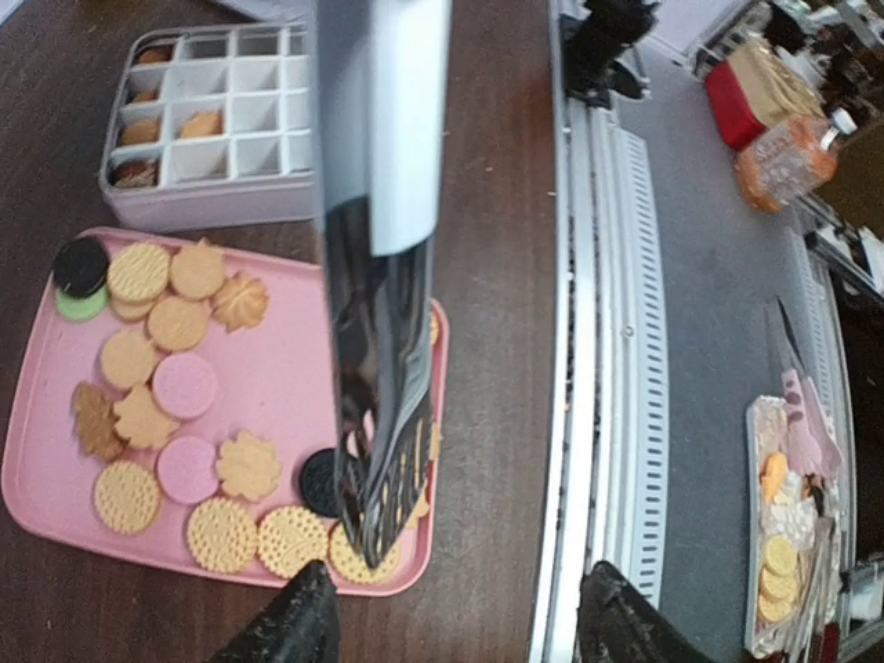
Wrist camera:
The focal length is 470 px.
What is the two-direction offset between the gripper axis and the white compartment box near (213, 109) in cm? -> 19.1 centimetres to the left / 13.1 centimetres up
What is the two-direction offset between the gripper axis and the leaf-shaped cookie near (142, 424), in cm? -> 20.1 centimetres to the left / 6.1 centimetres down
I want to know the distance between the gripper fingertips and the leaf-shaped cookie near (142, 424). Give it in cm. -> 25.2 centimetres
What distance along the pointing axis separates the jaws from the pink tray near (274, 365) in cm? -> 20.6 centimetres
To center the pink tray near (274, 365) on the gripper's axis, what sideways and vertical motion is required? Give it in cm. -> 12.6 centimetres to the left / 5.0 centimetres down
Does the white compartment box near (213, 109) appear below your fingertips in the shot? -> no
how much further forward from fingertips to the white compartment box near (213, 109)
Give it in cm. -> 28.0 centimetres
